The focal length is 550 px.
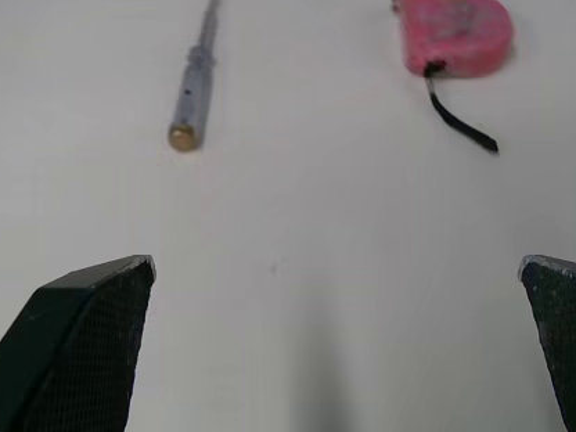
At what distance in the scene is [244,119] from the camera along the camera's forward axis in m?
0.270

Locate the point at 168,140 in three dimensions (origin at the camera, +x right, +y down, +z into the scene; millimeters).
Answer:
(-57, -36, 263)

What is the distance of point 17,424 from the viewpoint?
0.181 feet

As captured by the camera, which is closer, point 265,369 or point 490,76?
point 265,369

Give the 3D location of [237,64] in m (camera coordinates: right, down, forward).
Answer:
(-0.027, -0.082, 0.298)

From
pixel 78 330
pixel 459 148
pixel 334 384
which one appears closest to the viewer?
pixel 78 330

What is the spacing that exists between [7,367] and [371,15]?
0.309m

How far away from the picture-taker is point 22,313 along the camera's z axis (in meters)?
0.069

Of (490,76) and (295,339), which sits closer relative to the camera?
(295,339)

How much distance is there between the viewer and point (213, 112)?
0.274 m

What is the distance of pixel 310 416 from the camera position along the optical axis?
179mm

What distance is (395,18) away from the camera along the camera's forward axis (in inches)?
12.69

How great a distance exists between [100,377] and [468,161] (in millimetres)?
209

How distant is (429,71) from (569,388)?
0.729 ft

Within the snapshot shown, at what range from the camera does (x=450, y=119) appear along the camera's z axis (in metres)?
0.261

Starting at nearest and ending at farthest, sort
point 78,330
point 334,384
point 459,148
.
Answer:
point 78,330, point 334,384, point 459,148

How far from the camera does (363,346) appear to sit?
0.193 m

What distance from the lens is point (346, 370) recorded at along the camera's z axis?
18.8 cm

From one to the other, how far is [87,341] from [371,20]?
29.4 cm

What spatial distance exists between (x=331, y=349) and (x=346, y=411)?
0.023 m

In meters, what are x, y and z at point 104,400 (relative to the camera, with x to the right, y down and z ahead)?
(-0.026, 0.026, 0.075)

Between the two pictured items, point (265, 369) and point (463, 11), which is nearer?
point (265, 369)

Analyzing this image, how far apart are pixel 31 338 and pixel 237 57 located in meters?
0.258
